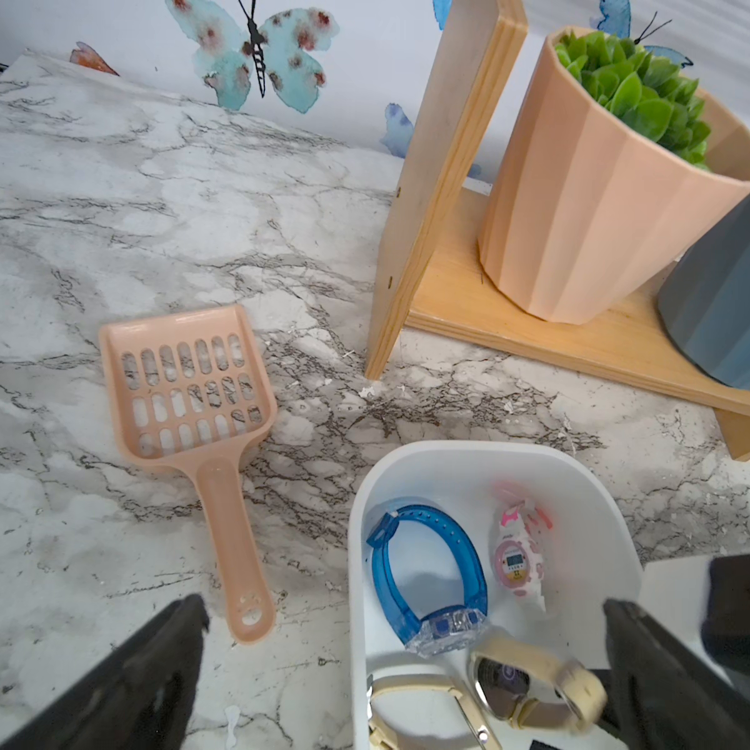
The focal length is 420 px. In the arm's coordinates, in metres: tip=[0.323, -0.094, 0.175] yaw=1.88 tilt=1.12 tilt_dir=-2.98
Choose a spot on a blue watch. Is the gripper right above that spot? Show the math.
Blue watch: at (451, 629)
Spot straight below the gripper: (310, 671)
Error right in the picture ≈ 0.065 m
Error up in the picture ≈ 0.017 m
Picture right, in the arm's axes = (cos(yaw), sin(yaw)) = (cos(1.88), sin(1.88)) = (-0.304, 0.953)
Picture up, in the arm's axes = (-sin(yaw), cos(yaw)) = (-0.953, -0.304)
Move = error right × picture right + error up × picture up = 0.065 × (-0.304, 0.953) + 0.017 × (-0.953, -0.304) = (-0.036, 0.057) m
New position = tip + move = (0.323, -0.094) + (-0.036, 0.057) = (0.287, -0.037) m
Length of the move = √((-0.036)² + 0.057²) = 0.067 m
Lined up (within 0.02 m)? 0.067 ≥ 0.02, so no
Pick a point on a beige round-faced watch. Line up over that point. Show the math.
Beige round-faced watch: at (442, 680)
Spot straight below the gripper: (310, 671)
Error right in the picture ≈ 0.066 m
Error up in the picture ≈ -0.003 m
Picture right, in the arm's axes = (cos(yaw), sin(yaw)) = (cos(1.88), sin(1.88)) = (-0.304, 0.953)
Picture up, in the arm's axes = (-sin(yaw), cos(yaw)) = (-0.953, -0.304)
Move = error right × picture right + error up × picture up = 0.066 × (-0.304, 0.953) + (-0.003) × (-0.953, -0.304) = (-0.017, 0.064) m
New position = tip + move = (0.323, -0.094) + (-0.017, 0.064) = (0.306, -0.030) m
Length of the move = √((-0.017)² + 0.064²) = 0.066 m
Lined up before moving (within 0.02 m)? 0.066 ≥ 0.02, so no
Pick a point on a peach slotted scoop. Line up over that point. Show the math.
Peach slotted scoop: at (184, 370)
Spot straight below the gripper: (310, 671)
Error right in the picture ≈ -0.105 m
Error up in the picture ≈ 0.160 m
Picture right, in the arm's axes = (cos(yaw), sin(yaw)) = (cos(1.88), sin(1.88)) = (-0.304, 0.953)
Picture up, in the arm's axes = (-sin(yaw), cos(yaw)) = (-0.953, -0.304)
Move = error right × picture right + error up × picture up = -0.105 × (-0.304, 0.953) + 0.160 × (-0.953, -0.304) = (-0.121, -0.149) m
New position = tip + move = (0.323, -0.094) + (-0.121, -0.149) = (0.202, -0.243) m
Length of the move = √((-0.121)² + (-0.149)²) = 0.192 m
Lined up before moving (within 0.02 m)? 0.192 ≥ 0.02, so no
